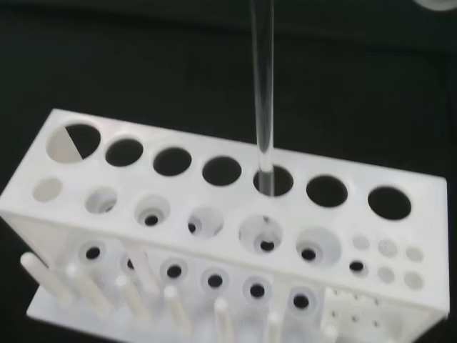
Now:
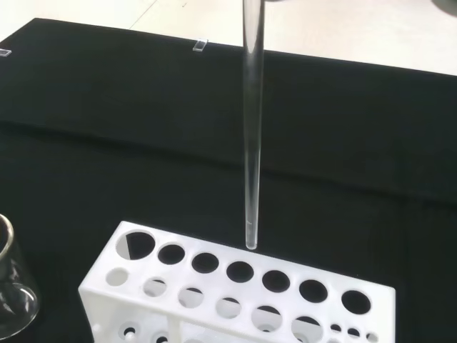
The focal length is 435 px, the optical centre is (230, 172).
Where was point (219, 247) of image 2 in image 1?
[192, 138]
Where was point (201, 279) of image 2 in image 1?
[167, 184]
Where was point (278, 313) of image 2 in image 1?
[277, 225]
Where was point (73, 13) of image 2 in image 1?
out of view
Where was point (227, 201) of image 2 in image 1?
[213, 77]
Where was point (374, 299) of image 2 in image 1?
[416, 197]
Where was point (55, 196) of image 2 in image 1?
out of view
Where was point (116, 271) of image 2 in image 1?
[46, 182]
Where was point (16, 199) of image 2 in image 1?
out of view
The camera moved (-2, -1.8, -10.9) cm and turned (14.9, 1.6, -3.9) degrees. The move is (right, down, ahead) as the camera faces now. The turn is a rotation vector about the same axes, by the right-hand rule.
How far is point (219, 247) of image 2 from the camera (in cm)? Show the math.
Match in image 1: (192, 138)
Lens distortion: small
With the camera's turn undone = (192, 138) rotated by (-14.9, -1.6, 3.9) degrees = (178, 249)
Disparity in x = 178 - 219 = -41 px
Pixels from centre = 178 - 230 = -52 px
Depth = (focal length * move right - pixels from centre * move ahead) / disparity = (435 * (-2) - (-52) * (-10.9)) / (-41) = (-870 - 566.8) / (-41) = -1436.8 / (-41) = 35.0 cm
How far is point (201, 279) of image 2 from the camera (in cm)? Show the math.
Match in image 1: (167, 184)
Lens distortion: small
With the camera's turn undone = (167, 184) rotated by (-14.9, -1.6, 3.9) degrees = (147, 296)
Disparity in x = 147 - 201 = -54 px
Pixels from centre = 147 - 230 = -83 px
Depth = (focal length * move right - pixels from centre * move ahead) / disparity = (435 * (-2) - (-83) * (-10.9)) / (-54) = (-870 - 904.7) / (-54) = -1774.7 / (-54) = 32.9 cm
